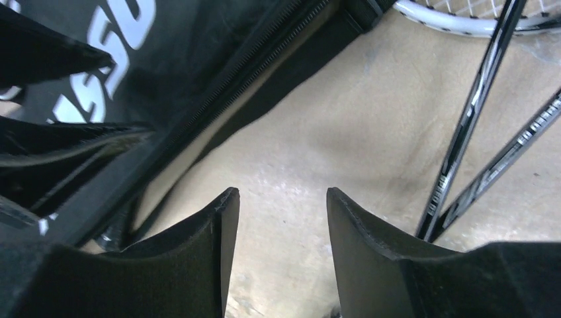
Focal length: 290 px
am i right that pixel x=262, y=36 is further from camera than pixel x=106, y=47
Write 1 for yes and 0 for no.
0
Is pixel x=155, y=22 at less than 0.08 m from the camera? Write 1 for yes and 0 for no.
0
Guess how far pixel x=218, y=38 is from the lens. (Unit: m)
0.168 m from the camera.
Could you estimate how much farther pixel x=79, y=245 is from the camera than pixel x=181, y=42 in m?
Roughly 0.102 m farther from the camera.
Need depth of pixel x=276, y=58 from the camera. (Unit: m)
Maybe 0.166 m.
